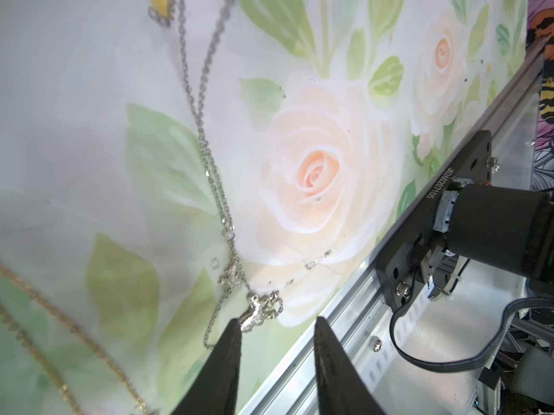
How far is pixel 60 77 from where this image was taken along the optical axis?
70mm

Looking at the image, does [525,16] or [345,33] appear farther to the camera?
[525,16]

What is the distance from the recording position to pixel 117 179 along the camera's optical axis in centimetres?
8.3

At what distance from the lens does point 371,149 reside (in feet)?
0.51

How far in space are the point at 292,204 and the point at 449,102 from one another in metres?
0.18

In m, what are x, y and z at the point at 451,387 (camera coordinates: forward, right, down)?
(0.383, 0.285, 0.274)

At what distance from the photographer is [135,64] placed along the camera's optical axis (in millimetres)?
79

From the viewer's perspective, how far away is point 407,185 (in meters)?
0.19

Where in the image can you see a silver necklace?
(206,144)

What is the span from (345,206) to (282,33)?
0.319 feet

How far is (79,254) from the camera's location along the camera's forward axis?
0.269 ft

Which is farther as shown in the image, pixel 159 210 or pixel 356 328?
pixel 356 328

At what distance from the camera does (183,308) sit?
106 mm

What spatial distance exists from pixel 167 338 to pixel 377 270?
0.499ft

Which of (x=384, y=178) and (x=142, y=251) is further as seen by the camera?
(x=384, y=178)

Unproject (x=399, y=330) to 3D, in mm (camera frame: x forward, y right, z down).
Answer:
(226, 118, 111)

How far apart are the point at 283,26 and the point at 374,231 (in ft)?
0.45

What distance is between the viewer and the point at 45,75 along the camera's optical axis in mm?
69
